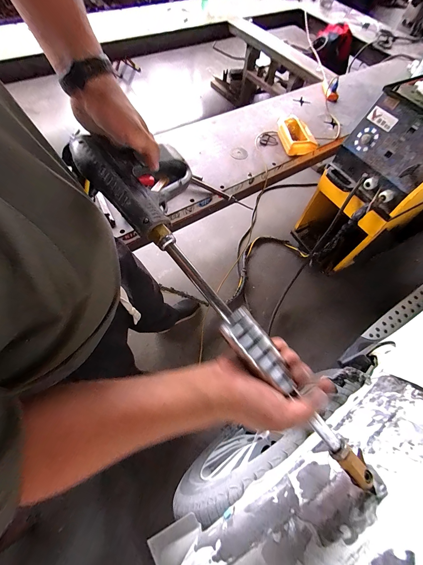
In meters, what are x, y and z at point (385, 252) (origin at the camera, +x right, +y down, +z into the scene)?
(0.952, -0.161, 1.296)

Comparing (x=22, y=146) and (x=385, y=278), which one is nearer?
(x=22, y=146)

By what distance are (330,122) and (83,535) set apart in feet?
8.15

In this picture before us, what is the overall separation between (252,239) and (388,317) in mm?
925

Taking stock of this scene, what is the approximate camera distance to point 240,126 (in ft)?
4.28

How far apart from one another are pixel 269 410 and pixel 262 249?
1431mm

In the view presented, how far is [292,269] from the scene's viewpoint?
4.983 ft

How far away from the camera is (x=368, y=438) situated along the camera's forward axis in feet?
1.12

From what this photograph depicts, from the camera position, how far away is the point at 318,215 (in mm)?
1400

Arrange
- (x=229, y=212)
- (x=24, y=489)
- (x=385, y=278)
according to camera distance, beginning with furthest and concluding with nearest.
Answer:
(x=229, y=212) → (x=385, y=278) → (x=24, y=489)

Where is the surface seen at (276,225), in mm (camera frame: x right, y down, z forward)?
(476, -417, 1731)

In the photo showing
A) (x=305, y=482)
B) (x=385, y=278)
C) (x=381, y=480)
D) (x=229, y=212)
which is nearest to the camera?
(x=381, y=480)

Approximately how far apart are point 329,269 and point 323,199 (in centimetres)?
45.9

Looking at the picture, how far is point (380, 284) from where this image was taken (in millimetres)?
1364

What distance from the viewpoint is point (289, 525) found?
0.29 metres

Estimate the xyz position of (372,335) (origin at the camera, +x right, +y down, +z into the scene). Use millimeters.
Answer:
(742, 244, 1094)

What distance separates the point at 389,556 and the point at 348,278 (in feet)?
4.71

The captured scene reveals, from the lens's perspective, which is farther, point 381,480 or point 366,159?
point 366,159

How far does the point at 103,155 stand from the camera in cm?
31.3

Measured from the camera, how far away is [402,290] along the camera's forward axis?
1331 millimetres

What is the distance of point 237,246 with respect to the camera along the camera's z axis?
1630mm

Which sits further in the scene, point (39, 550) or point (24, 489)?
point (39, 550)

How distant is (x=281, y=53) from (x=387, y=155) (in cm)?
152.3
